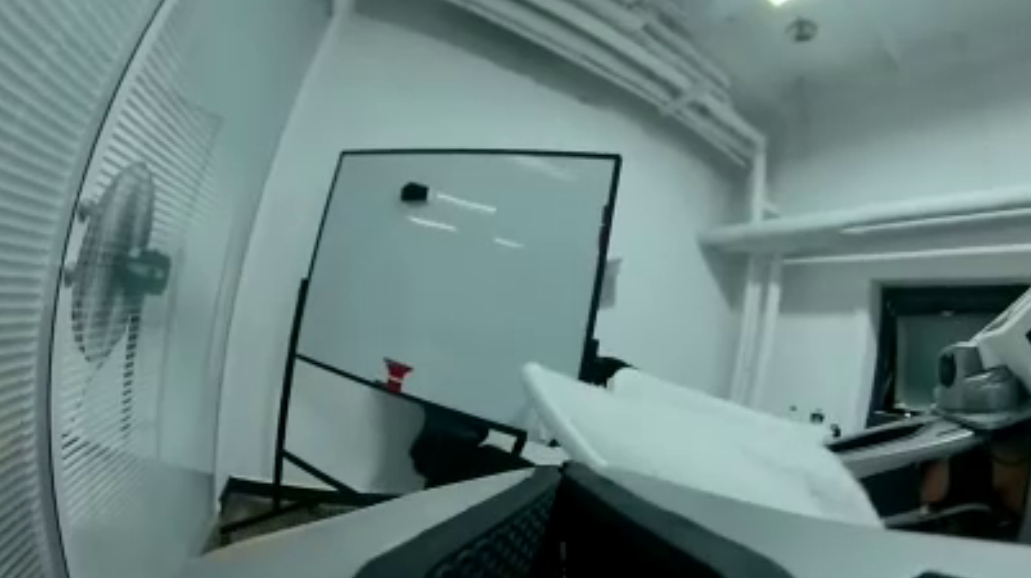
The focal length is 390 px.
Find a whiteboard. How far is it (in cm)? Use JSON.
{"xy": [474, 281], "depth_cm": 120.1}
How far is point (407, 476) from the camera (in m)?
1.791
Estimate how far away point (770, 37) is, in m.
2.135
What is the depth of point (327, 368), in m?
1.308
